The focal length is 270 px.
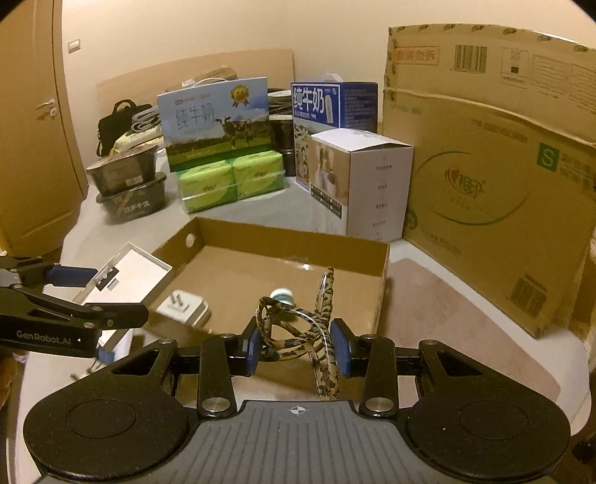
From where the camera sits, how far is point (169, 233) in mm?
569

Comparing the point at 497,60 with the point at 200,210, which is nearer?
the point at 497,60

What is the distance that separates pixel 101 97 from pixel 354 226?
1.72m

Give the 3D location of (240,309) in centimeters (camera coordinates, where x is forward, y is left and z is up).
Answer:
(37.9, 8.0, -7.3)

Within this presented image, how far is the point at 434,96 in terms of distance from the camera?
329mm

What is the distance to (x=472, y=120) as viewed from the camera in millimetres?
289

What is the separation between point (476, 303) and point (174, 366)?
0.42 metres

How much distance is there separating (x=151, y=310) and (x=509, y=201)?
46.9cm

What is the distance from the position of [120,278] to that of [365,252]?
321 millimetres

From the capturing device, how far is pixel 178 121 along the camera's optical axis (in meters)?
0.56

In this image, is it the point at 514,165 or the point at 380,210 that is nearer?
the point at 514,165

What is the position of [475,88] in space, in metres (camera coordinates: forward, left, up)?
(0.262, -0.237, 0.226)

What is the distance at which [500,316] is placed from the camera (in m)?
0.33

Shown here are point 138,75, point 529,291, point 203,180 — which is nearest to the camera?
point 529,291

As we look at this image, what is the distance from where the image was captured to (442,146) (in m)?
0.35

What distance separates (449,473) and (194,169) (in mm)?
700

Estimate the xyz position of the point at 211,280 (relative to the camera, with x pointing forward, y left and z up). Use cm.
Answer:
(43.3, 13.9, -3.6)

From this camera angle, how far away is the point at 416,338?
0.32 metres

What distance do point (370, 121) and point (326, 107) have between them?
94mm

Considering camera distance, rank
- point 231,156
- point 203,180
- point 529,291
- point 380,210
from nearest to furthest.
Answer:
point 529,291, point 380,210, point 203,180, point 231,156

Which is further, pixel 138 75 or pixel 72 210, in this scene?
pixel 72 210

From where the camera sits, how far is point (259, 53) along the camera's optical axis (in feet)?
4.88

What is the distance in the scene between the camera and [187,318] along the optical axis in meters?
0.33
